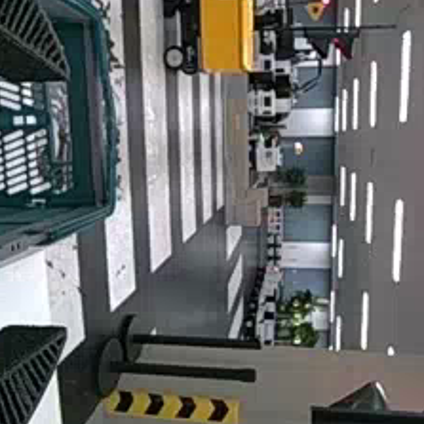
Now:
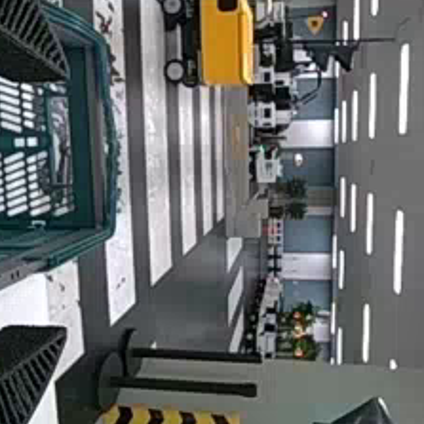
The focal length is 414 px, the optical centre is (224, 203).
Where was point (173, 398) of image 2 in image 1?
[173, 383]
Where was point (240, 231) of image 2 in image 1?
[239, 219]
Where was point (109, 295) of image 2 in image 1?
[109, 280]
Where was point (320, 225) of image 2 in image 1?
[319, 214]
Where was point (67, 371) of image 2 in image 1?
[68, 356]
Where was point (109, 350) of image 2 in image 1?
[109, 335]
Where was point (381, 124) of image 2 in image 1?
[381, 113]
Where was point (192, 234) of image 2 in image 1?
[192, 222]
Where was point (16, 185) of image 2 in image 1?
[15, 163]
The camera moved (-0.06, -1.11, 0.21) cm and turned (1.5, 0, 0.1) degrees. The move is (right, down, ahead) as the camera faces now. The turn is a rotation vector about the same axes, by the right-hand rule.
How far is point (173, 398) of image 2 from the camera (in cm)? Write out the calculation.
Match in image 1: (173, 383)
Lens distortion: small
Without the rotation = (173, 383) rotated by (-1.5, 0, -0.1) degrees = (173, 396)
Parallax in y = 396 - 398 = -2 px, too small to triangulate
Estimated depth ~ 251.0 cm
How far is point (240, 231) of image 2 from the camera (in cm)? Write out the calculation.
Match in image 1: (239, 219)
Lens distortion: small
Without the rotation = (239, 219) rotated by (-1.5, 0, -0.1) degrees = (239, 230)
Parallax in x = 239 - 240 = -1 px, too small to triangulate
Estimated depth ~ 669.6 cm
